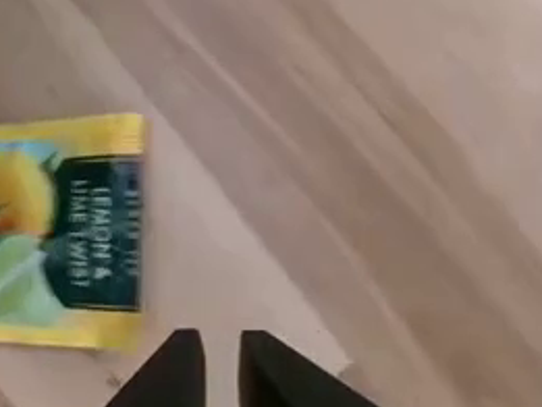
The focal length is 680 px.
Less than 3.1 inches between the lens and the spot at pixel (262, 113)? No
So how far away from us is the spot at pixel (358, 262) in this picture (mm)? About 179 millimeters
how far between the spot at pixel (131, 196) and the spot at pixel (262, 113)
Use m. About 0.04 meters
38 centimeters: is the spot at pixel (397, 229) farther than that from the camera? No
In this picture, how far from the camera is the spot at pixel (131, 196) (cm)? About 19 centimeters
